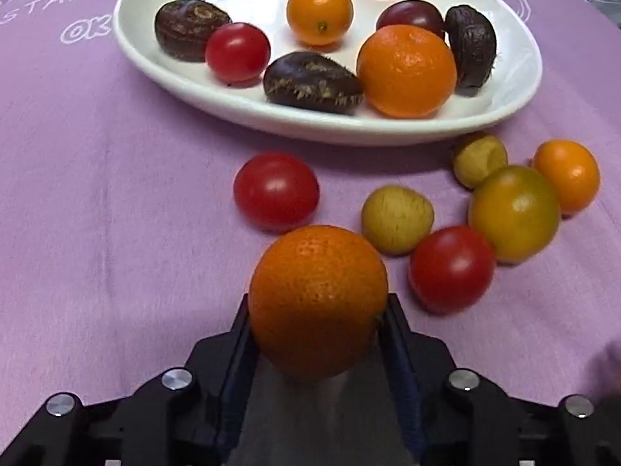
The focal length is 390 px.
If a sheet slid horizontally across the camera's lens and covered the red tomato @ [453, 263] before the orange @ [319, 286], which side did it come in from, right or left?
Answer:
Right
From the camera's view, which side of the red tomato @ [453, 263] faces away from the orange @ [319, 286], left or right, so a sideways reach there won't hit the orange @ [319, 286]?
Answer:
Right
